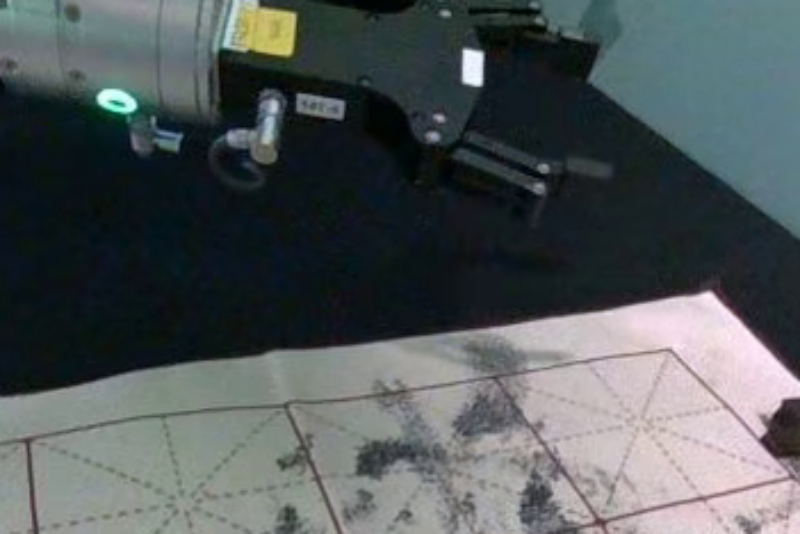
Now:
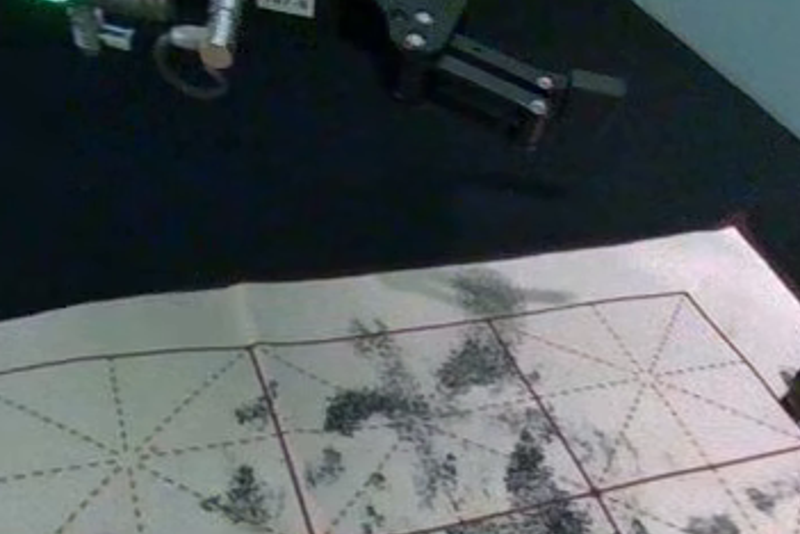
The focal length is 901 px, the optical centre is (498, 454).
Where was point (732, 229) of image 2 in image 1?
[709, 293]
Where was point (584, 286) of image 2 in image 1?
[579, 346]
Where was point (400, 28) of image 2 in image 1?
[419, 127]
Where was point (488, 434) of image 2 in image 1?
[501, 475]
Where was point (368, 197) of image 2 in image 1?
[381, 274]
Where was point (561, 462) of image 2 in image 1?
[568, 496]
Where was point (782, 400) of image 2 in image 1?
[762, 439]
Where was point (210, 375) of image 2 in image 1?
[252, 430]
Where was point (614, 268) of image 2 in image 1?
[605, 330]
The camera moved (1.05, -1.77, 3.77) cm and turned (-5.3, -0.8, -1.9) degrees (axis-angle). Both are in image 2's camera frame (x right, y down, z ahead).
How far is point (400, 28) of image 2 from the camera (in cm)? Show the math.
Same point in image 1: (419, 127)
Lens distortion: small
With the camera's turn undone = (419, 127) rotated by (5.3, 0.8, 1.9) degrees = (442, 27)
Shift in x = 442 - 400 = 42 px
Pixels from centre = 442 - 498 = -56 px
Depth = (focal length × move right - pixels from centre × move ahead) / shift = (901 × 1.05 - (-56) × 3.77) / 42 = (946.05 - (-211.12)) / 42 = 1157.17 / 42 = 27.6 cm
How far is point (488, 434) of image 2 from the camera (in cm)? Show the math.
Same point in image 1: (501, 475)
Lens distortion: small
With the camera's turn undone = (501, 475) rotated by (5.3, 0.8, 1.9) degrees = (514, 392)
Shift in y = 392 - 434 = -42 px
Pixels from centre = 392 - 454 = -62 px
Depth = (focal length × move down - pixels from centre × move ahead) / shift = (901 × (-1.77) - (-62) × 3.77) / (-42) = (-1594.77 - (-233.74)) / (-42) = -1361.03 / (-42) = 32.4 cm
